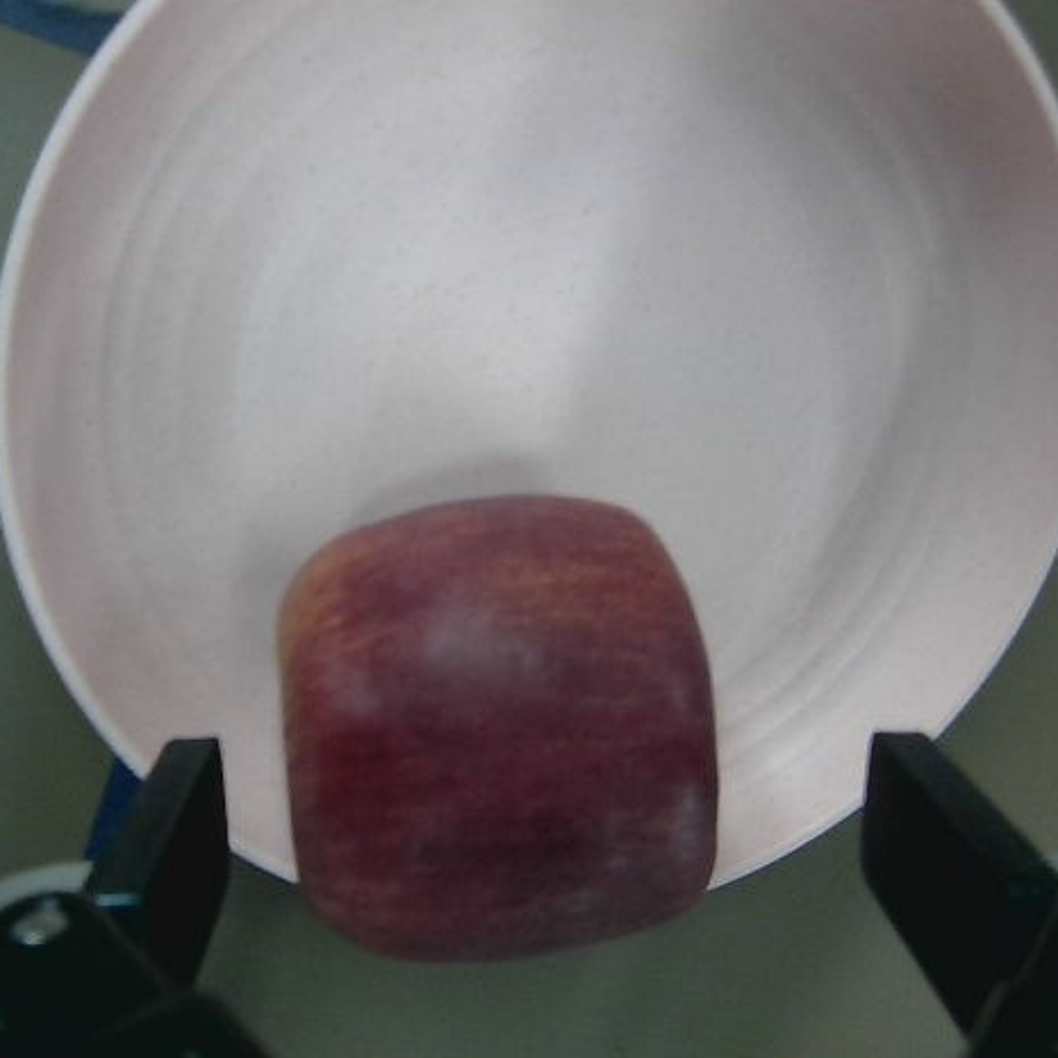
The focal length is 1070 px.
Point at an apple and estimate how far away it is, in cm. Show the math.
Location: (494, 665)
Edges: (481, 500), (516, 953)
Apparent span = sqrt((516 - 481)^2 + (953 - 500)^2) = 454 px
Real span ≈ 7.0 cm
Depth = focal length * real span / apparent span = 1070 * 7.0 / 454 = 16.5 cm
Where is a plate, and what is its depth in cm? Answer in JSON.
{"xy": [711, 249], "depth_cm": 20.3}
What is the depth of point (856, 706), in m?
0.221
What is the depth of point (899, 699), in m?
0.218
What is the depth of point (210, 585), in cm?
20.3
